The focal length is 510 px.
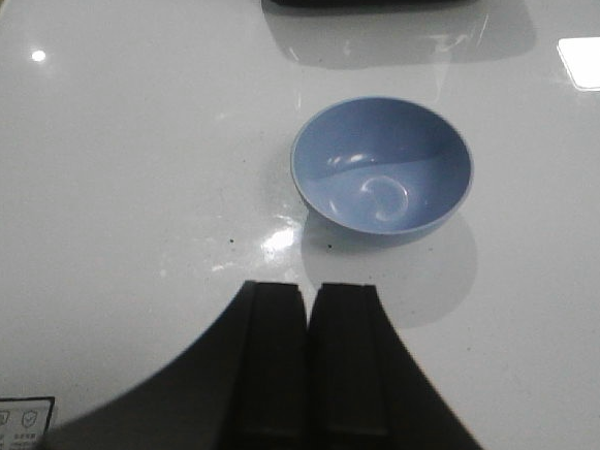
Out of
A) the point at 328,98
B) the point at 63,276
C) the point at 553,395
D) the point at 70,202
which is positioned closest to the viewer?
the point at 553,395

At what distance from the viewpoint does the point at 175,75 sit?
514 mm

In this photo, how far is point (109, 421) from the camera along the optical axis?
0.067 meters

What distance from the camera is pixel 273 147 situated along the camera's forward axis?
1.497ft

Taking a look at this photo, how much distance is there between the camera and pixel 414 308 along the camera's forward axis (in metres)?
0.367

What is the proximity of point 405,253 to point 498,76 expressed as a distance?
0.226 m

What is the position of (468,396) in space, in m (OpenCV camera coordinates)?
(0.109, 0.111, 0.332)

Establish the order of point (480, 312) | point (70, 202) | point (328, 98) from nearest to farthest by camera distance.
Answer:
point (480, 312), point (70, 202), point (328, 98)

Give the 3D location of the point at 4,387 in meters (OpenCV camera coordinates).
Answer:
(-0.197, 0.108, 0.350)

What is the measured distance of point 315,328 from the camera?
0.099 meters

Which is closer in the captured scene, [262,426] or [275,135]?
[262,426]

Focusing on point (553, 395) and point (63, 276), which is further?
point (63, 276)

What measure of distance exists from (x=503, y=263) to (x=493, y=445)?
5.10 inches

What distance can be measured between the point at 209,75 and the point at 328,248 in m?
0.235

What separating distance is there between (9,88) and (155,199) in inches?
8.70

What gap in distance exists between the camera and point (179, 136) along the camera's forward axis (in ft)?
1.535

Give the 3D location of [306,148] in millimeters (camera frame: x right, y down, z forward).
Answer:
(5, -62, 402)

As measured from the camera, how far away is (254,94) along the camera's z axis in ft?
1.621

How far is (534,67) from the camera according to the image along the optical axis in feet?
1.629

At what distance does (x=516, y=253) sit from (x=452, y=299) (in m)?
0.066

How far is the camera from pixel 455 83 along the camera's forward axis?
1.607 ft

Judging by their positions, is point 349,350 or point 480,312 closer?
point 349,350

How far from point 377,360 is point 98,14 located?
60.4 centimetres
